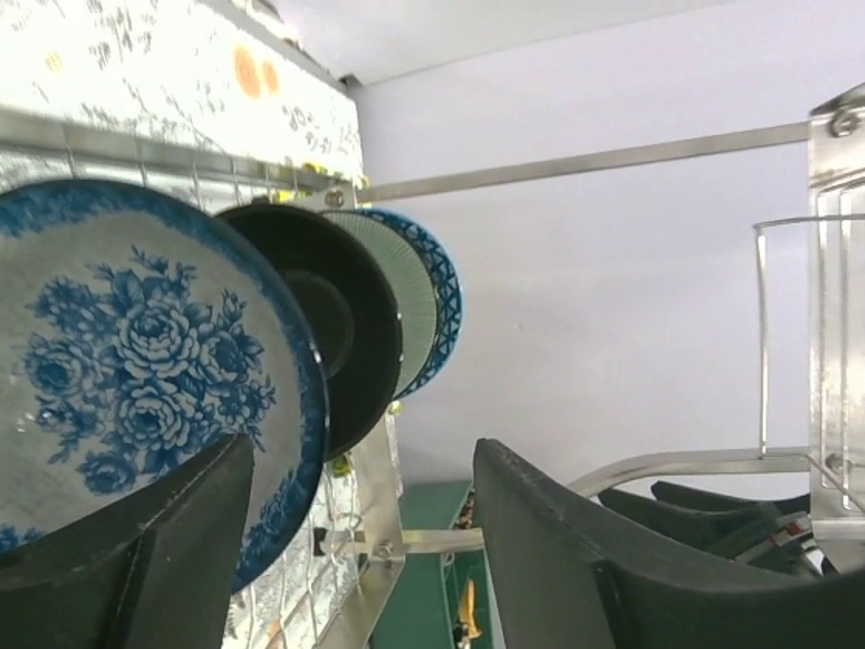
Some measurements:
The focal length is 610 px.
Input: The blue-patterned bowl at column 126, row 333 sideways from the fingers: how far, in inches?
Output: left: 2.8
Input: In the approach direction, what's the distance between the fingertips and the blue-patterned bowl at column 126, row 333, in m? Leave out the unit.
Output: 0.045
